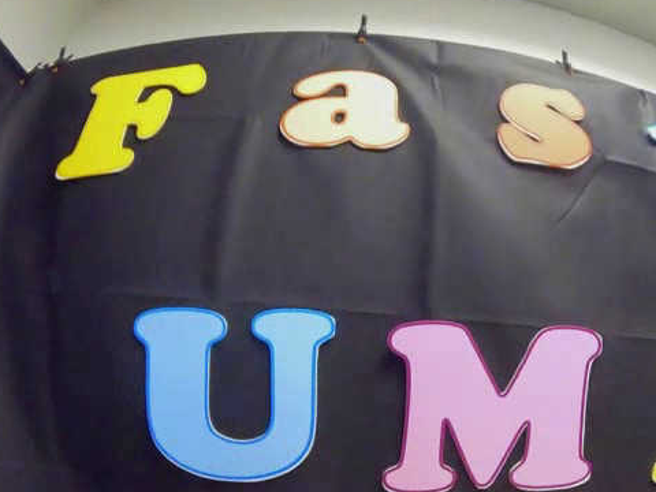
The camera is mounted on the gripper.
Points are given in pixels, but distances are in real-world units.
The distance from the spot at [234, 291] to the spot at [454, 151] is forty-six centimetres.
The spot at [454, 151] is at a depth of seventy-five centimetres.
The estimated depth of the spot at [52, 278] from the camera is seventy-three centimetres.
